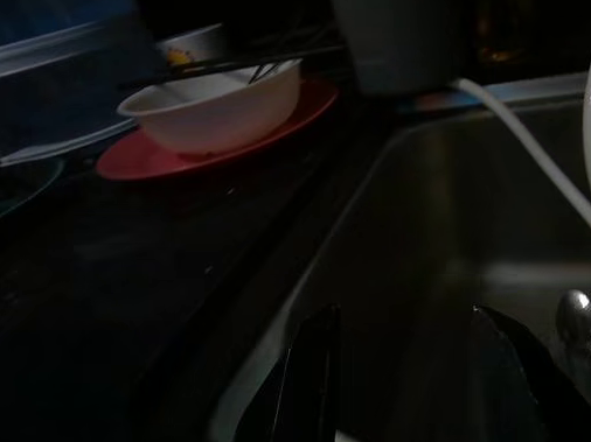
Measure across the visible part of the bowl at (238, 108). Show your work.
True size ≈ 12.5 cm
Edge pixels: (140, 126), (296, 99)
Size in the image = √((296 − 140)² + (126 − 99)²) = 158 px
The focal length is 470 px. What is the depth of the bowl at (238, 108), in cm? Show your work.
Distance from the camera = focal length × true size / size in the image = 470 × 12.5 / 158 = 37.2 cm
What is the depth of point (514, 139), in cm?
44.2
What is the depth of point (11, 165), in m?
0.504
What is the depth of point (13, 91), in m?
0.482
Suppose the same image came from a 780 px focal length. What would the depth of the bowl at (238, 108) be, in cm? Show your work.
Distance from the camera = focal length × true size / size in the image = 780 × 12.5 / 158 = 61.7 cm
